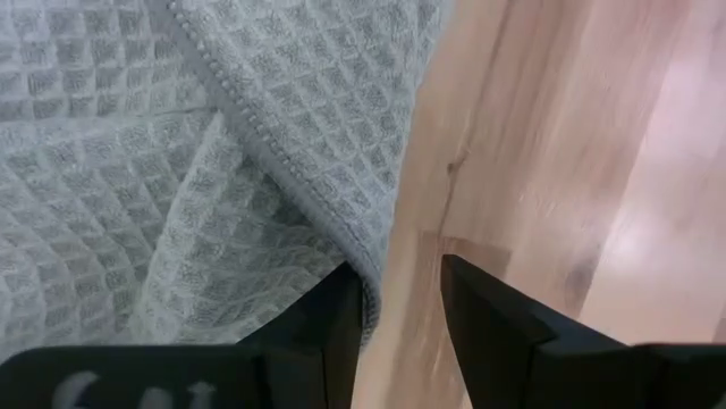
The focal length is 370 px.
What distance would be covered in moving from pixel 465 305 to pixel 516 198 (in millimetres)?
67

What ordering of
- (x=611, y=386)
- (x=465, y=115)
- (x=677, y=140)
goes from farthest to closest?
(x=677, y=140) > (x=465, y=115) > (x=611, y=386)

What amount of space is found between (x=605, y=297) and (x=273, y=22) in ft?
0.544

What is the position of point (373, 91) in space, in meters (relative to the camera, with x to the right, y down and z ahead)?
(0.002, -0.034, 0.108)

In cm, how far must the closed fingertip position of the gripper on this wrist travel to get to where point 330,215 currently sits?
2.8

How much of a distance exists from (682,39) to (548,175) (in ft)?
0.257

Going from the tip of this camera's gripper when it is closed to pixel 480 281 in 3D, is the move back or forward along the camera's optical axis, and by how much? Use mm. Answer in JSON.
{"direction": "back", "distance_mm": 25}

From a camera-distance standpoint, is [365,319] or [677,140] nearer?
[365,319]

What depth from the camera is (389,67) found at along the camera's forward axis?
10.8cm

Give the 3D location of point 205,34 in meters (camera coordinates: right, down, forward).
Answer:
(-0.041, -0.044, 0.092)

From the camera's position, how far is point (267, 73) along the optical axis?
0.097 m

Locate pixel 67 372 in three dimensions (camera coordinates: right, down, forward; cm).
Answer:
(-2.9, 1.6, 3.5)

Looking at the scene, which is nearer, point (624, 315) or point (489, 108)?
point (489, 108)

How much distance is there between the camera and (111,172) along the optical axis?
98 millimetres

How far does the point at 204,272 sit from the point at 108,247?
0.028 m

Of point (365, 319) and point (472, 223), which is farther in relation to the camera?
point (472, 223)

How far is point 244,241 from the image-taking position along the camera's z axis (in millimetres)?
107

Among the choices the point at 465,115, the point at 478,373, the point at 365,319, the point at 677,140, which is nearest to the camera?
the point at 478,373

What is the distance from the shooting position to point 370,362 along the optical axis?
0.132m

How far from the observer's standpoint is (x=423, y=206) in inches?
5.00

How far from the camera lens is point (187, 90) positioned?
0.100 meters

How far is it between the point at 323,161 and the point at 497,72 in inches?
2.77

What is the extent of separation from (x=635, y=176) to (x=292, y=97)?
0.142 m

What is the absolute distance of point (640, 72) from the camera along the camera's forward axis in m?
0.142

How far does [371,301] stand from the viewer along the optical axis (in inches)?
4.07

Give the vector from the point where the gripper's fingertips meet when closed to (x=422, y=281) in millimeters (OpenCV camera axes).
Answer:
(10, 7, 22)

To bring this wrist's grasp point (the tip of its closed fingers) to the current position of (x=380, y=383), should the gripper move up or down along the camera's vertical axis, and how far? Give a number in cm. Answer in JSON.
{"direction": "down", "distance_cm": 4.5}
